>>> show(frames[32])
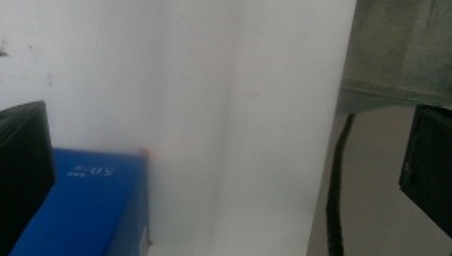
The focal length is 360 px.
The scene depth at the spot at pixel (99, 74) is 26.5 centimeters.
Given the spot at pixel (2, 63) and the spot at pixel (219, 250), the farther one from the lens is the spot at pixel (219, 250).
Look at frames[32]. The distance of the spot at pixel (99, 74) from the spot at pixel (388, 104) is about 30.8 centimeters.
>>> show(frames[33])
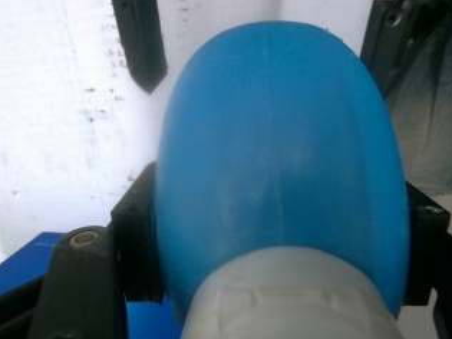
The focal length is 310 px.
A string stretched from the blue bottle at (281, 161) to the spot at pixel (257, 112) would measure 1.3 centimeters.
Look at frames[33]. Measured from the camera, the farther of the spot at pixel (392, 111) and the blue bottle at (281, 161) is the spot at pixel (392, 111).
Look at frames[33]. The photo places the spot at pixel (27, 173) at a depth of 37.4 centimeters.
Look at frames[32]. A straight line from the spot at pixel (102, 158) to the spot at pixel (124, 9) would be 12.0 centimeters long.
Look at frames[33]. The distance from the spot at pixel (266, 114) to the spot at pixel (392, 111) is 42.3 centimeters.
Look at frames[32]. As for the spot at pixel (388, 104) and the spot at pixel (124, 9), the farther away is the spot at pixel (388, 104).
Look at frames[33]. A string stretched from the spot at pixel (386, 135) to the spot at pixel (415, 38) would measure 45.6 centimeters.
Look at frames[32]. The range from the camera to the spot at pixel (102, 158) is 28.3 centimeters.
